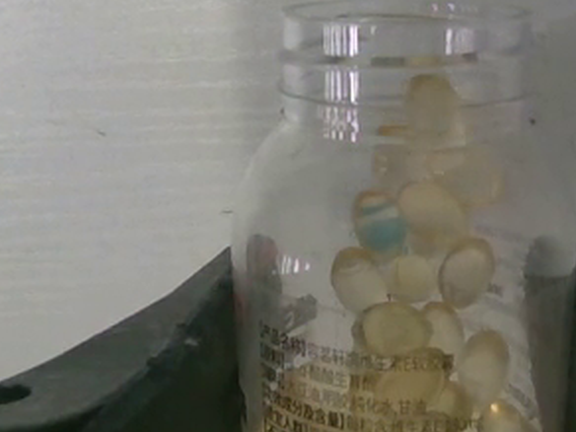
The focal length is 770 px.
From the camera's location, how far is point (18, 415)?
69 mm

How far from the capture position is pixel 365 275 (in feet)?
0.328

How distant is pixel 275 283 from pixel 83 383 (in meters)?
0.032

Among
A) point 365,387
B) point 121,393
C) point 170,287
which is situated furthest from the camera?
point 170,287

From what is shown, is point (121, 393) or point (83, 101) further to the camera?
point (83, 101)

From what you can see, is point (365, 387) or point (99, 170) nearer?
point (365, 387)

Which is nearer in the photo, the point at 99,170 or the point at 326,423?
the point at 326,423

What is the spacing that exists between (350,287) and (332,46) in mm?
32

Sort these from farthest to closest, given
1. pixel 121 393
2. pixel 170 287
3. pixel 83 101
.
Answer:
pixel 170 287, pixel 83 101, pixel 121 393

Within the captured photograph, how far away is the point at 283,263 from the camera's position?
0.106m

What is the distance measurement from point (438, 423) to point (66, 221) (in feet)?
0.400

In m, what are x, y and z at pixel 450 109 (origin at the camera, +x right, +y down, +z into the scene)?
(0.021, -0.014, 0.097)

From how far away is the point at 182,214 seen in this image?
7.34 inches

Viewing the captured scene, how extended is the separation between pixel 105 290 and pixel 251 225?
103 mm

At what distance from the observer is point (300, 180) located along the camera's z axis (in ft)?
0.342

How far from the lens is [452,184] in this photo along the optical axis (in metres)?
0.097

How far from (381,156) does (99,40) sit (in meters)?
0.089

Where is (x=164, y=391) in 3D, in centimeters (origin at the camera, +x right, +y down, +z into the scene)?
(-1.3, 1.8, 8.6)

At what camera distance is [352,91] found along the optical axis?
100 millimetres

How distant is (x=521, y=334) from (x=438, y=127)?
3.0 cm

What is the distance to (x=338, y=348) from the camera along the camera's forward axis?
0.102m

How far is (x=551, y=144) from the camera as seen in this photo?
0.505 feet

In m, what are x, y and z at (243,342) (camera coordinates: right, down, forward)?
(-0.006, 0.018, 0.116)
